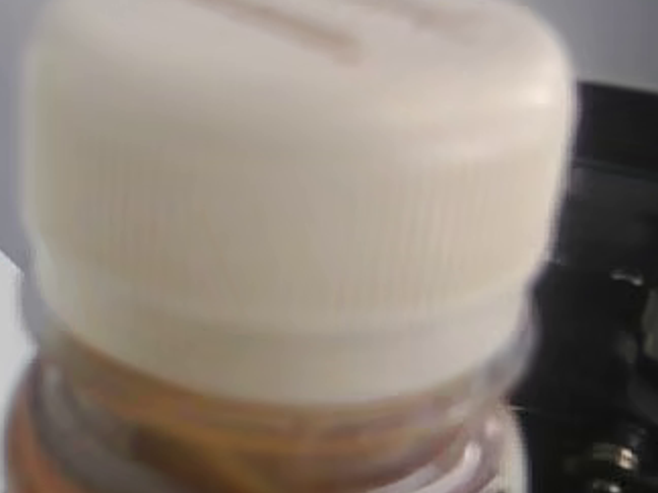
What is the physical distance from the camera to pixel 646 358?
19.1 centimetres

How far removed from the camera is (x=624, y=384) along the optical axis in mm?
190

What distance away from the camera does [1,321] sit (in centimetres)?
71.0

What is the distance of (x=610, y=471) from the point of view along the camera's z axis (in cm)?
18.7

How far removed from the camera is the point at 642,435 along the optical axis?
19.0cm

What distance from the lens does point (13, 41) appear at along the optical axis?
32.93 inches
